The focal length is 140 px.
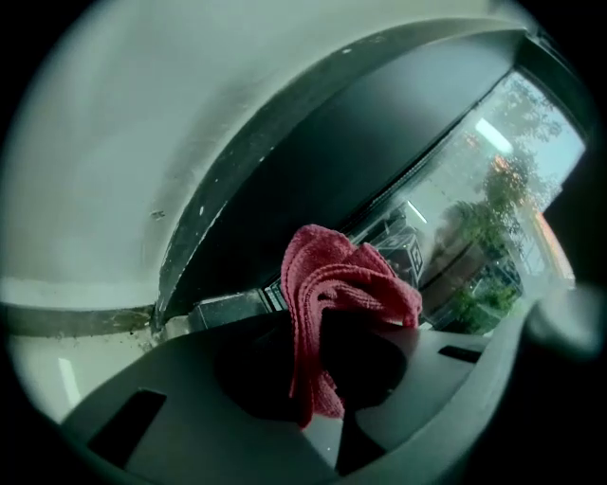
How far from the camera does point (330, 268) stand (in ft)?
0.336

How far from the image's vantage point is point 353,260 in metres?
0.110

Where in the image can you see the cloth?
[334,295]
